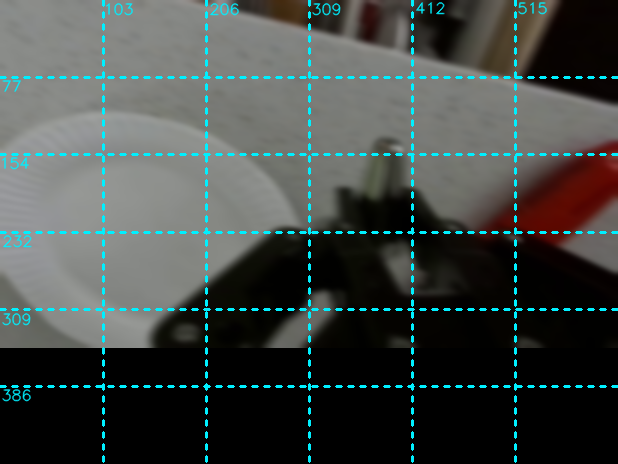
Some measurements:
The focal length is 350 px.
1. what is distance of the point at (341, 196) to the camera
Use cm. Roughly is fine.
16 cm.
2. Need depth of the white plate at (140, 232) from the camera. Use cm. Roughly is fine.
27 cm.
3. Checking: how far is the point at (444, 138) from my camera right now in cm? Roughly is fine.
23 cm.
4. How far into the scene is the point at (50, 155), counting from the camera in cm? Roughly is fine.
22 cm.
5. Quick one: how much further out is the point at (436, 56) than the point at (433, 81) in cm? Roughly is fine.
13 cm.
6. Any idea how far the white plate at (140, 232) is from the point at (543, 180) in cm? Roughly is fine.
29 cm.
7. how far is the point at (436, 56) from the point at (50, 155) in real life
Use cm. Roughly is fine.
33 cm.
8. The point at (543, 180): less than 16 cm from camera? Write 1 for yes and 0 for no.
0
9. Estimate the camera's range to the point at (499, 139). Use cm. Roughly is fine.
23 cm.
